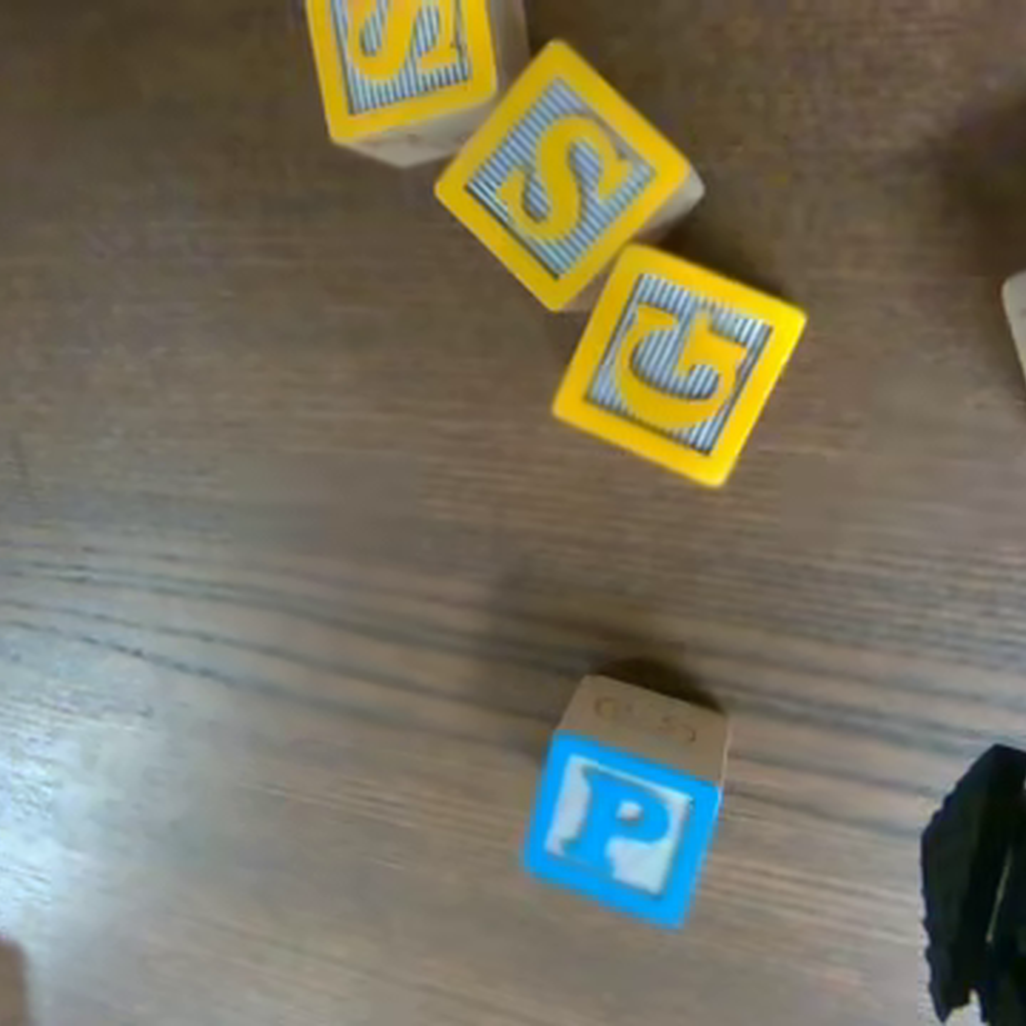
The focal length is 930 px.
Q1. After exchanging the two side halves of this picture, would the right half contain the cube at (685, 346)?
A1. no

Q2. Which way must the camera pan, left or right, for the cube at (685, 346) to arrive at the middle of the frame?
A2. right

